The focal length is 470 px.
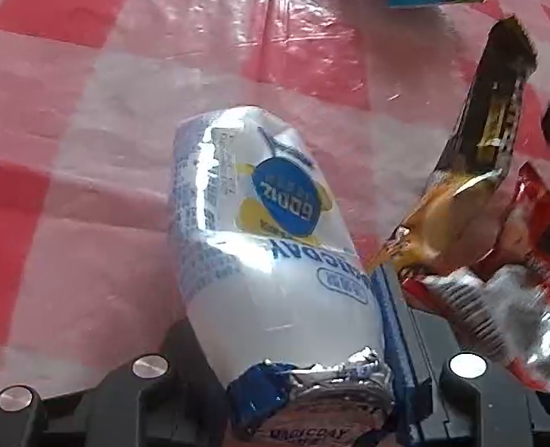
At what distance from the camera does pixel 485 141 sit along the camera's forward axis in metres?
0.133

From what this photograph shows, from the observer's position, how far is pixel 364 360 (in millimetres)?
84

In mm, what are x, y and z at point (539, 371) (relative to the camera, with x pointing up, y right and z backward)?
(-49, 80, -123)

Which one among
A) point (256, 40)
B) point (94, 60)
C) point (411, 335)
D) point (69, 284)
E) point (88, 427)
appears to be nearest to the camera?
point (88, 427)

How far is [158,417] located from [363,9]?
208 mm

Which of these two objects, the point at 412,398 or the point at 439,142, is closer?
the point at 412,398

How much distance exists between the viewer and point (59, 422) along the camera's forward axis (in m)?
0.073

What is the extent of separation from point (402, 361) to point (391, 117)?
123 millimetres

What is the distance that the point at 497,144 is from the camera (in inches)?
5.21

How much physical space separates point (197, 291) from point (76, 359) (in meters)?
0.050

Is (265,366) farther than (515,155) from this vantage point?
No

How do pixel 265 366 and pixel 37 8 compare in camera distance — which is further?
pixel 37 8

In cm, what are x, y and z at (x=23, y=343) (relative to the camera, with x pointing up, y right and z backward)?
(-3.4, -6.8, -11.1)

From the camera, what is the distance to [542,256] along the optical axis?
151mm

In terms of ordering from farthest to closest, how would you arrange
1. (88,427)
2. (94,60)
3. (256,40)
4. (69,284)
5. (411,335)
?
(256,40)
(94,60)
(69,284)
(411,335)
(88,427)

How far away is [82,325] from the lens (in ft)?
0.387

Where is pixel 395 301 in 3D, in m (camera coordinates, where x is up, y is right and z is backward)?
(-0.018, 0.027, -0.101)

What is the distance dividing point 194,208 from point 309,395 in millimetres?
49

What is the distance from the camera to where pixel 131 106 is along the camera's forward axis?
15.2cm

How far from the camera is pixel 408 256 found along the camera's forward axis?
0.130m

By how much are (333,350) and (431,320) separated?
2.7cm

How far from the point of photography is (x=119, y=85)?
15.4cm

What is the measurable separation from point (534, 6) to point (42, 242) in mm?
351
